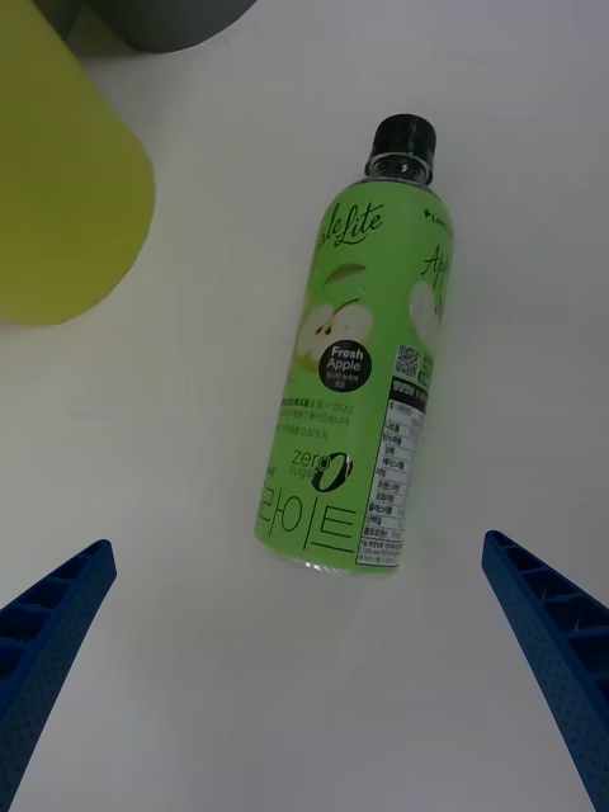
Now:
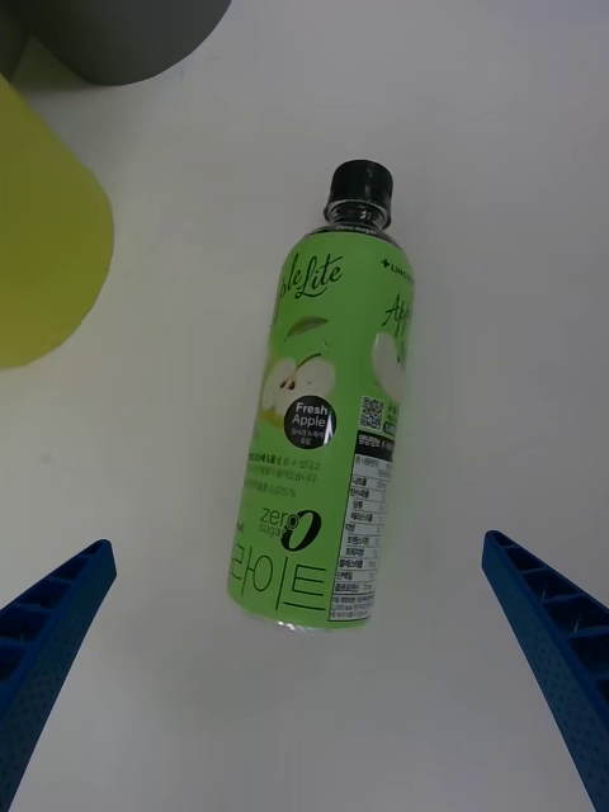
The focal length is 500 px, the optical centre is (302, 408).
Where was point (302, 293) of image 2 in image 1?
[342, 241]
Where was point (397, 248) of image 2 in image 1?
[439, 200]
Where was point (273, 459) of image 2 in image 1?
[306, 403]
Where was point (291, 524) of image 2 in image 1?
[322, 466]
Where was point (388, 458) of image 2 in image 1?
[422, 409]
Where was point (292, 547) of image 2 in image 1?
[322, 488]
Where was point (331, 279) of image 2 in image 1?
[371, 227]
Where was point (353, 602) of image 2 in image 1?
[381, 547]
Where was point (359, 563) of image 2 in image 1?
[389, 510]
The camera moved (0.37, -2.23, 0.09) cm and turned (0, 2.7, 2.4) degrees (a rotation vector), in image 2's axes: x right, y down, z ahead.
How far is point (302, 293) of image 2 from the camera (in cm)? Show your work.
Match in image 1: (342, 241)
Lens distortion: small
With the camera's turn undone = (342, 241) rotated by (0, -2.7, -2.4) degrees = (311, 240)
Disparity in y = 240 − 293 = -53 px
Pixels from centre = 240 − 408 = -168 px
Depth = (focal length × move down − pixels from centre × move ahead) / disparity = (500 × (-2.23) − (-168) × 0.09) / (-53) = (-1115 − (-15.12)) / (-53) = -1099.88 / (-53) = 20.8 cm
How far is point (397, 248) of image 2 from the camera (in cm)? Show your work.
Match in image 1: (439, 200)
Lens distortion: small
With the camera's turn undone = (439, 200) rotated by (0, -2.7, -2.4) degrees = (405, 197)
Disparity in y = 197 − 248 = -51 px
Pixels from centre = 197 − 408 = -211 px
Depth = (focal length × move down − pixels from centre × move ahead) / disparity = (500 × (-2.23) − (-211) × 0.09) / (-51) = (-1115 − (-18.99)) / (-51) = -1096.01 / (-51) = 21.5 cm
